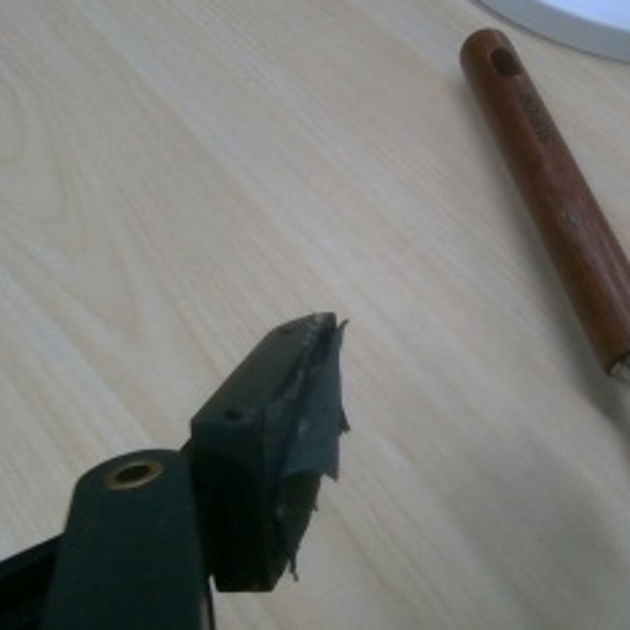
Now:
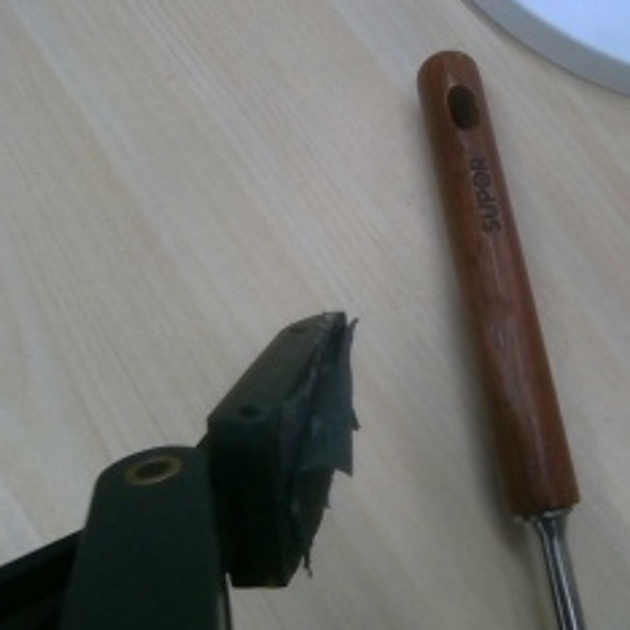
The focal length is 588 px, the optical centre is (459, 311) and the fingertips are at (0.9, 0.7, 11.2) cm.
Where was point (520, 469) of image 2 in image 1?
[608, 323]
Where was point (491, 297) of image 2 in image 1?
[557, 189]
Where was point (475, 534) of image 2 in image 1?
[568, 408]
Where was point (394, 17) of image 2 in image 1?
[427, 23]
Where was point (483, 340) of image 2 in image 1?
[556, 225]
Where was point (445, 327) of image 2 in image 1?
[515, 240]
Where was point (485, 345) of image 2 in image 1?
[559, 229]
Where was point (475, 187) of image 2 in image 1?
[526, 114]
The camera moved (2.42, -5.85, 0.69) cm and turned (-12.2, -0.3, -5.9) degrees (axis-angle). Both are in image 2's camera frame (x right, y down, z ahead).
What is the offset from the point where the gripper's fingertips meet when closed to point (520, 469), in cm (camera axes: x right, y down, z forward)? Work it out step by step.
Match in image 1: (608, 323)
Lens distortion: small
With the camera's turn undone = (608, 323) rotated by (12.2, 0.3, 5.9) degrees = (618, 212)
Parallax in y = 212 - 469 = -257 px
Pixels from centre = 212 - 311 = -99 px
Depth = (focal length · move down - pixels from centre · move ahead) / parallax = (588 · (-5.85) - (-99) · 0.69) / (-257) = (-3439.8 - (-68.31)) / (-257) = -3371.49 / (-257) = 13.1 cm
Right of the camera = (x - centre x) · depth / focal length = (520 - 459) · 13.1 / 588 = 1.4 cm
Down from the camera = (y - centre y) · depth / focal length = (469 - 311) · 13.1 / 588 = 3.5 cm
Offset = (right, down, depth) - fingertips = (1.4, 3.5, 13.1) - (0.9, 0.7, 11.2) = (0.5, 2.8, 1.9) cm
Is that point where the fingertips would close? no
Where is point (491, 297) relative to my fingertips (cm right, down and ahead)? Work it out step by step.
Match in image 1: (557, 189)
Lens distortion: small
With the camera's turn undone = (557, 189) rotated by (12.2, 0.3, 5.9) degrees = (587, 62)
Parallax in y = 62 - 297 = -235 px
Pixels from centre = 62 - 311 = -249 px
Depth = (focal length · move down - pixels from centre · move ahead) / parallax = (588 · (-5.85) - (-249) · 0.69) / (-235) = (-3439.8 - (-171.81)) / (-235) = -3267.99 / (-235) = 13.9 cm
Right of the camera = (x - centre x) · depth / focal length = (491 - 459) · 13.9 / 588 = 0.8 cm
Down from the camera = (y - centre y) · depth / focal length = (297 - 311) · 13.9 / 588 = -0.3 cm
Offset = (right, down, depth) - fingertips = (0.8, -0.3, 13.9) - (0.9, 0.7, 11.2) = (-0.1, -1.0, 2.7) cm
Is that point where the fingertips would close? no
